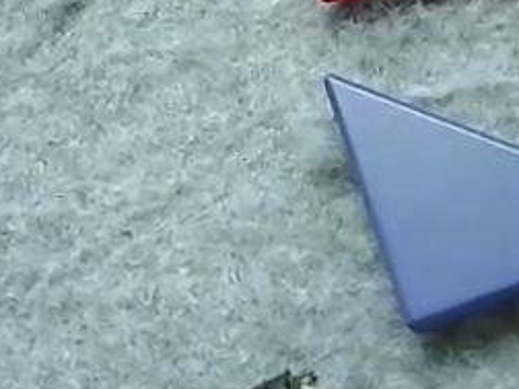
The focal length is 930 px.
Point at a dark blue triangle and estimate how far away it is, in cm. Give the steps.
Location: (482, 223)
Opposite edges: (444, 323), (513, 146)
Size in pixels = sqrt((513 - 444)^2 + (323 - 146)^2) = 190 px
True size ≈ 3.0 cm
Distance = focal length * true size / size in pixels = 930 * 3.0 / 190 = 14.7 cm
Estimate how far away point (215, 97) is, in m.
0.175
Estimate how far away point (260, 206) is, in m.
0.167
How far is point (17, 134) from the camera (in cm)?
18.5
